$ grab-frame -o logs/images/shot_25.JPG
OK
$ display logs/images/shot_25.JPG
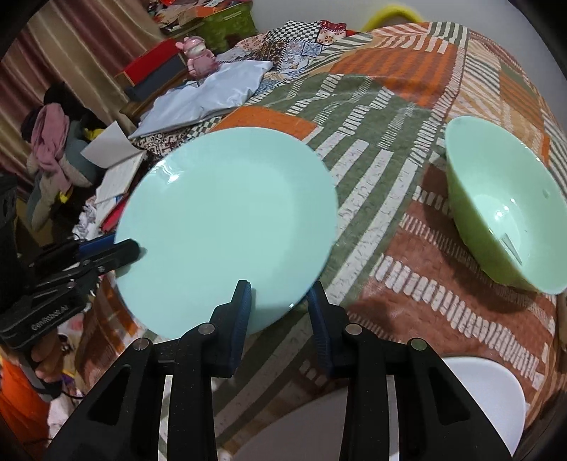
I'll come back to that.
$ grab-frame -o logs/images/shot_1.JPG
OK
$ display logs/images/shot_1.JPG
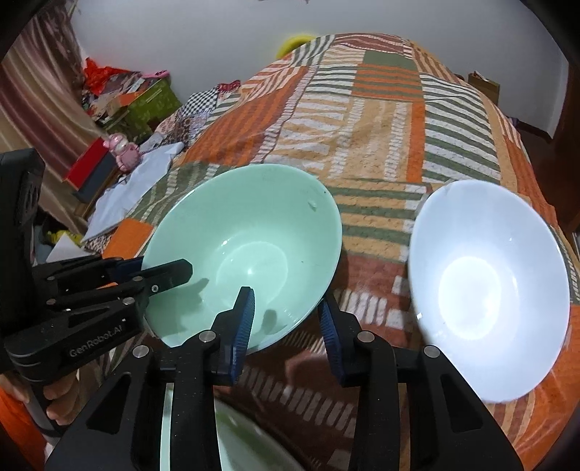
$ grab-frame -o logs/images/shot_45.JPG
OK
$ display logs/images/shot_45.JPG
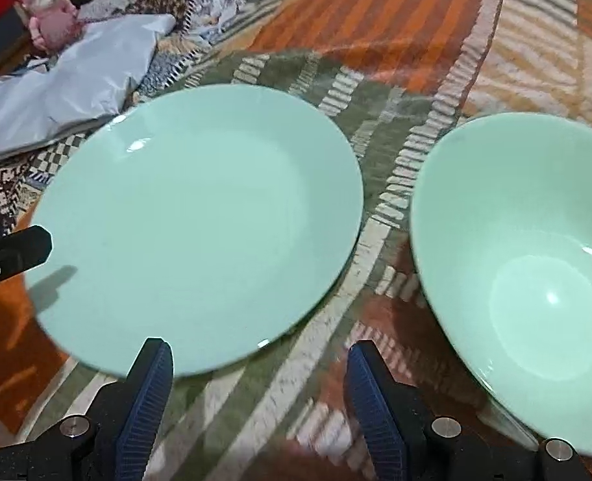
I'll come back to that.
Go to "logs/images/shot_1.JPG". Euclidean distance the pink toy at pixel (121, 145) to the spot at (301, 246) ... 39.1 in.
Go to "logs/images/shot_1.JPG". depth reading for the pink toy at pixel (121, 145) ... 28.1 in.
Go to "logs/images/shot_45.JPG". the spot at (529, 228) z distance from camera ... 6.3 in.
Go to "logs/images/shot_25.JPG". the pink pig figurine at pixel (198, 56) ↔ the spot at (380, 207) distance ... 35.5 in.
